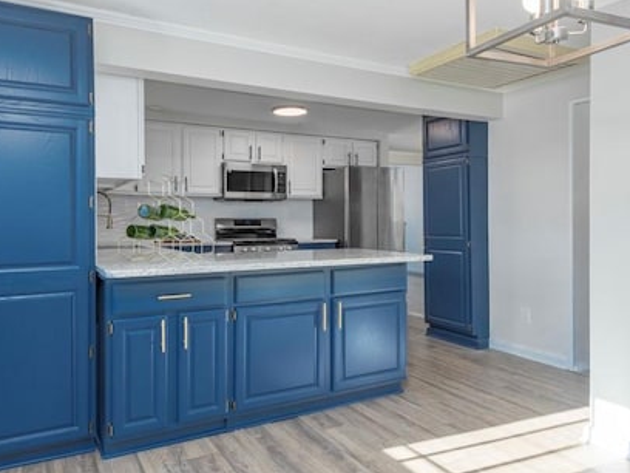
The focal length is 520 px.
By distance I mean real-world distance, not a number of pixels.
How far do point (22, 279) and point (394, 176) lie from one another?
493cm

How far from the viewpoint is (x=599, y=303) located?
285cm

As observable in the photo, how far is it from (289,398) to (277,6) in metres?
2.22

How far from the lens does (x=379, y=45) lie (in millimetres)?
3385

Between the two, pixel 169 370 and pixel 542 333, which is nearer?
pixel 169 370

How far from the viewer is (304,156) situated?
623cm

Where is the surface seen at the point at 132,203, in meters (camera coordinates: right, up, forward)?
(-1.90, 0.35, 5.28)

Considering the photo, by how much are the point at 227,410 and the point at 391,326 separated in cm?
120

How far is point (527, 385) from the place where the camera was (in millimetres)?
3823

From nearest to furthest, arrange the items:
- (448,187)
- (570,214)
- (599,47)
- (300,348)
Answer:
(599,47) → (300,348) → (570,214) → (448,187)

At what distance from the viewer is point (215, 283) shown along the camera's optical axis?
2.82 m

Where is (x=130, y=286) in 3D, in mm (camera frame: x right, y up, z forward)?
(-924, -248, 2576)

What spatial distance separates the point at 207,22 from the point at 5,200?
1471 millimetres

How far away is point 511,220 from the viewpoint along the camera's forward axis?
15.3ft

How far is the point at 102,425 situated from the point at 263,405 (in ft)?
2.83

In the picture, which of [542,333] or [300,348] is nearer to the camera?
[300,348]

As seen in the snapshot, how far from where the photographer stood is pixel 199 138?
18.0 ft

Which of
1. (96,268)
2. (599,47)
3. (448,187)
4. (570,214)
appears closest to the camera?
(599,47)

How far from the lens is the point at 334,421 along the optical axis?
3126mm

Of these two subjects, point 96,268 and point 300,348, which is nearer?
point 96,268

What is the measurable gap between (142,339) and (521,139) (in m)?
3.51

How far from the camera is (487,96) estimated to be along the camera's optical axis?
4.51 meters

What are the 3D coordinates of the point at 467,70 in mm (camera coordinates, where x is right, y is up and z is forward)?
(1075, 1183, 3682)
